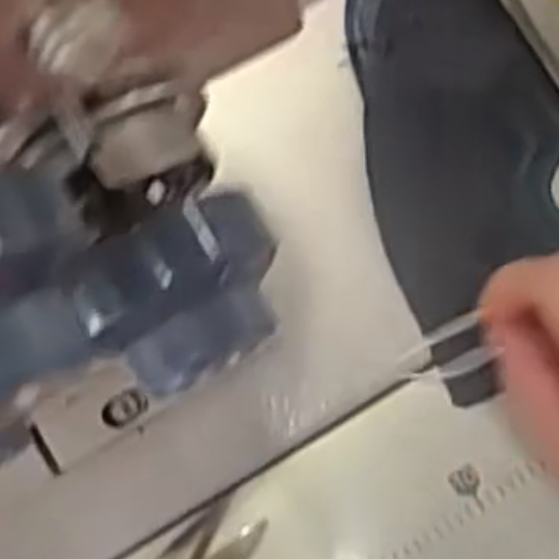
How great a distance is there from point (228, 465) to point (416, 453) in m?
0.075

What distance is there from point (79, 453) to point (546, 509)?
184mm

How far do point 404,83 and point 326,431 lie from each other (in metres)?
0.147

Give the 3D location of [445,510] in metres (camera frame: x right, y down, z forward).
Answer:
(0.066, 0.092, 0.424)

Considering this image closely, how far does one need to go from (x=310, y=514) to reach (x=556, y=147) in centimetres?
18.4

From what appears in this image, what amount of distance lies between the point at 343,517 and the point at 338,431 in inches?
1.35

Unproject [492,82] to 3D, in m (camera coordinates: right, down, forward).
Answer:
(0.089, -0.082, 0.444)

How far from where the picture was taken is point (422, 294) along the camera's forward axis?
439mm

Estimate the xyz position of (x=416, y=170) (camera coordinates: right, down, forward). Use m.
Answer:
(0.057, -0.045, 0.444)

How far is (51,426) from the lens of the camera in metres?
0.422

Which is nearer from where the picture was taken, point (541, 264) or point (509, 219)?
point (541, 264)

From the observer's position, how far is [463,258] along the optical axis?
438mm

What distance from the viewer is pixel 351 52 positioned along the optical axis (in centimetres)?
45.5

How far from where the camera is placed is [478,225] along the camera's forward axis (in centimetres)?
44.0

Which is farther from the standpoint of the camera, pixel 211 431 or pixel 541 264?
pixel 211 431

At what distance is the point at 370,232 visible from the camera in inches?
17.50

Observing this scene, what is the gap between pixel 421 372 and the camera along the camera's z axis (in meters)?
0.436

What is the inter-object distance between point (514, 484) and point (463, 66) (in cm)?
17.2

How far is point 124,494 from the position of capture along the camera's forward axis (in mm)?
426

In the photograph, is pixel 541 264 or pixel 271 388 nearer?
pixel 541 264

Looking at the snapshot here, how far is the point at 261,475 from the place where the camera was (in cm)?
43.0
